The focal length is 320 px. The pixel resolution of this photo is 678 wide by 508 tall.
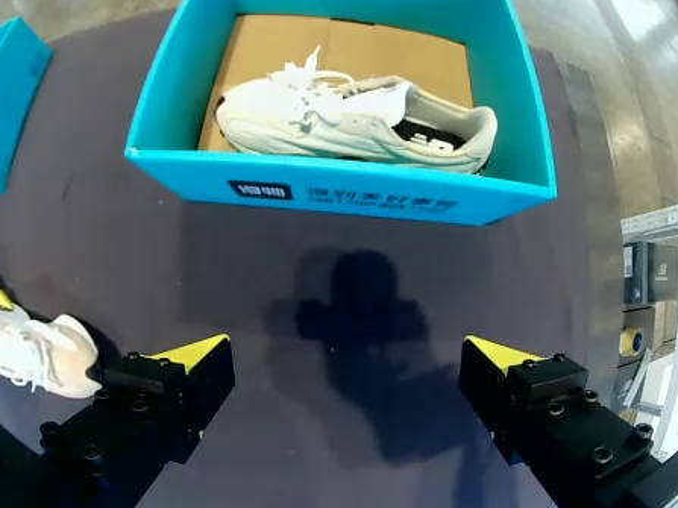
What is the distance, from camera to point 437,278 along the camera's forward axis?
1.181 feet

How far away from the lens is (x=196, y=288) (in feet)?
1.110

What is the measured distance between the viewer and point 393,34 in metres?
0.377

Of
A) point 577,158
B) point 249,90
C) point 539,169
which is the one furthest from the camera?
point 577,158

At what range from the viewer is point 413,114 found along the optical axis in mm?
314

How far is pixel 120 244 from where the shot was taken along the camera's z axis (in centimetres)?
33.3

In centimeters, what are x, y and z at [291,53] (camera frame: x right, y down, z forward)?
(-6.5, -26.5, 36.3)

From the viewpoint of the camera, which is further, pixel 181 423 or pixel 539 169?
pixel 539 169

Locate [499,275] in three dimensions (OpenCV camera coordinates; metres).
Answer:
(0.202, 0.030, 0.367)

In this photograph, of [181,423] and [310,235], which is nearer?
[181,423]

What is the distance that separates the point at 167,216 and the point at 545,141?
41.5 cm

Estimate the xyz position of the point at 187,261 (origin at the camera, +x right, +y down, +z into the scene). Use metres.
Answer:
(-0.175, 0.011, 0.340)

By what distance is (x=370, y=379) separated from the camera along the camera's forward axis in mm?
346

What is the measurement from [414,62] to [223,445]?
0.561 meters

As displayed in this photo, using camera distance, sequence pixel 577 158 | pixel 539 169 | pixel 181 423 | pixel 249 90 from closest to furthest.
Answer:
pixel 181 423 → pixel 539 169 → pixel 249 90 → pixel 577 158

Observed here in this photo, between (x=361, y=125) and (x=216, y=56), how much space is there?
0.248 metres

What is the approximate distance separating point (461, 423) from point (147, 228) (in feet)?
1.510

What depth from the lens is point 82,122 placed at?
1.111 ft

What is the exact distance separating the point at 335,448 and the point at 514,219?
0.367 m

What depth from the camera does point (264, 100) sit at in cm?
28.4

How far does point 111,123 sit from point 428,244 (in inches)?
18.26

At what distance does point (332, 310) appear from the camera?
34.8 cm

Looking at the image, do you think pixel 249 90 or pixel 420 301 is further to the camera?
pixel 420 301
